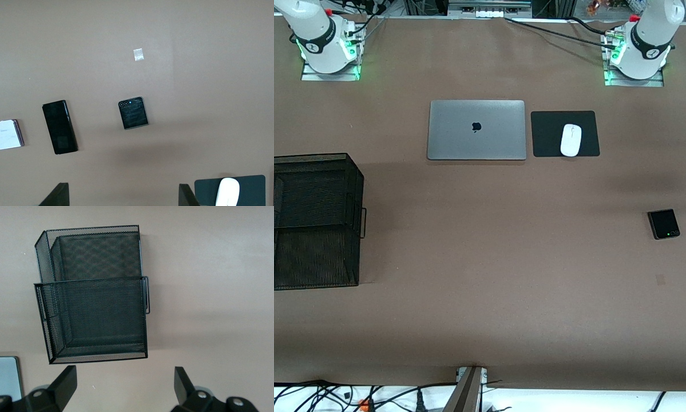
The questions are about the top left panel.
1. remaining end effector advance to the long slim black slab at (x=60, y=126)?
The long slim black slab at (x=60, y=126) lies ahead of the gripper tips, along the gripper axis, by 0.392 metres.
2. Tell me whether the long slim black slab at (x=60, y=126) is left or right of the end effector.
Horizontally, the long slim black slab at (x=60, y=126) is offset from the gripper to the left.
